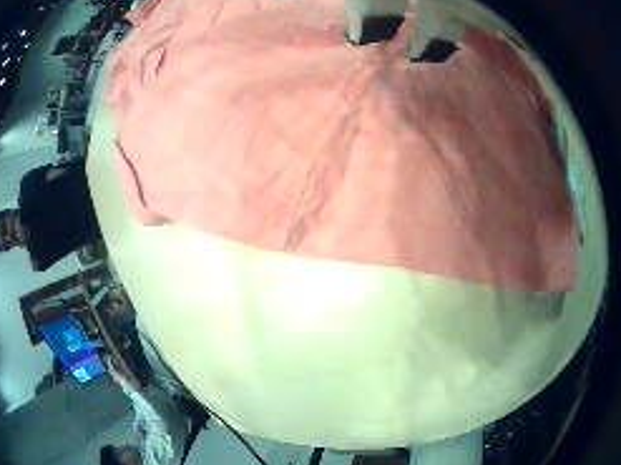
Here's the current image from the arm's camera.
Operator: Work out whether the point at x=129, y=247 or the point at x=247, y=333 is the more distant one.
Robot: point at x=129, y=247
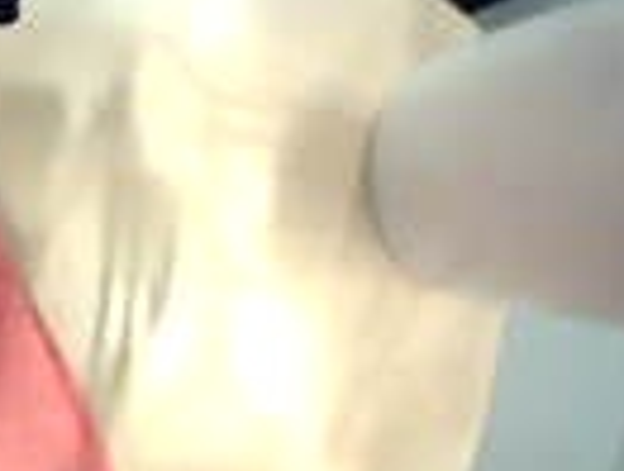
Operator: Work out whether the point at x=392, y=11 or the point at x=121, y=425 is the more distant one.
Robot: point at x=392, y=11
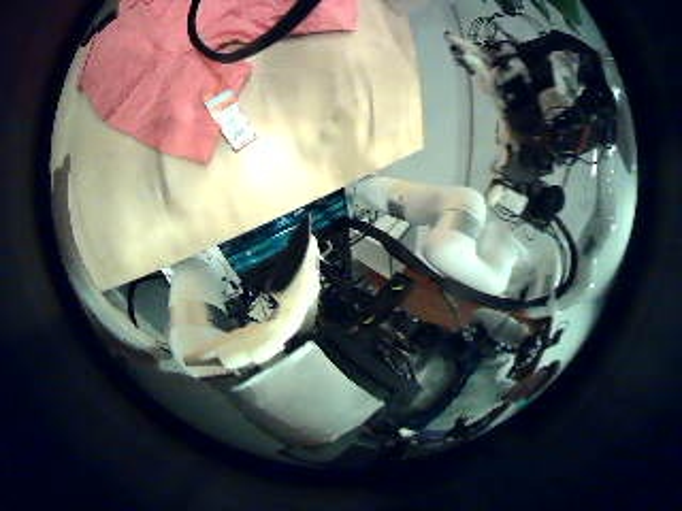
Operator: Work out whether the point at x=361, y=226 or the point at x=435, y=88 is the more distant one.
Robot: point at x=435, y=88
